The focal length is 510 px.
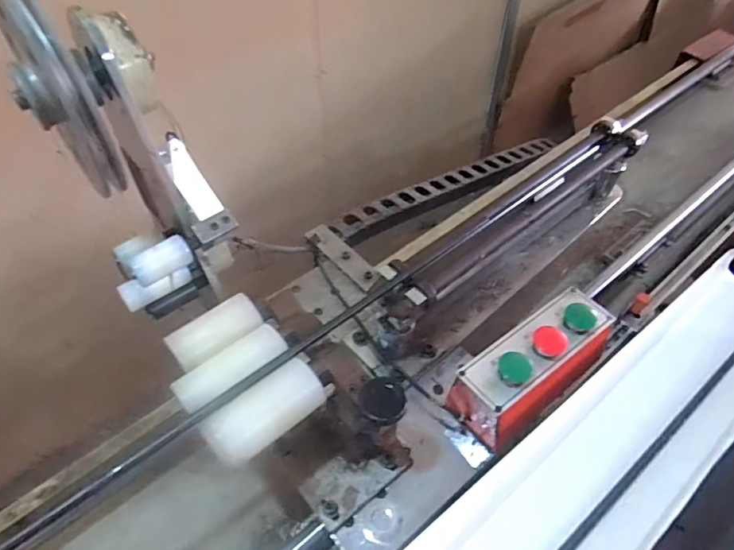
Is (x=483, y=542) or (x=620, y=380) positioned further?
(x=620, y=380)

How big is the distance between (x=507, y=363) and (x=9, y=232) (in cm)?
101.8

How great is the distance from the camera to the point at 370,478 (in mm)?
625

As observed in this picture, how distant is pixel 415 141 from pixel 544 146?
460mm

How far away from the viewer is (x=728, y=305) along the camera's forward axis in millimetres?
778

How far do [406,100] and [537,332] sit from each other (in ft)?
3.442

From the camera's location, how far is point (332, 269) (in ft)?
2.775

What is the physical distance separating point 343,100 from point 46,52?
0.994 meters

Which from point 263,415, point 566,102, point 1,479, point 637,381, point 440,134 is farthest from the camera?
point 566,102

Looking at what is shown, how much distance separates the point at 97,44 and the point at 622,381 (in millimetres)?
739

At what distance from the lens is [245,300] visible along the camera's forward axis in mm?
610

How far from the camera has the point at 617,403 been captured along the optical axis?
26.99 inches

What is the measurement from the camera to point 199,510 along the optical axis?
73.6 centimetres

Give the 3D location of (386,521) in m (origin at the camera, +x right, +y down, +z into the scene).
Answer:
(0.022, 0.287, 0.598)

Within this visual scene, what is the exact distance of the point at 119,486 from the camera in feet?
2.383

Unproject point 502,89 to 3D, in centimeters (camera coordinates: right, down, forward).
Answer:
(45.9, -63.1, 175.7)

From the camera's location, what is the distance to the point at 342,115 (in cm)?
140.7

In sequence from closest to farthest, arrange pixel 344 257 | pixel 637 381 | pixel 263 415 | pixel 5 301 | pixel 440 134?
1. pixel 263 415
2. pixel 637 381
3. pixel 344 257
4. pixel 5 301
5. pixel 440 134

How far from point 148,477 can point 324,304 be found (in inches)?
14.00

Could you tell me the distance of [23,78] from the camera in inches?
19.38

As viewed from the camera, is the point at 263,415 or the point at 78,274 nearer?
the point at 263,415

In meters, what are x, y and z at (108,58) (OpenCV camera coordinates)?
(-0.254, -0.213, 0.500)

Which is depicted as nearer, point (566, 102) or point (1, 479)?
point (1, 479)
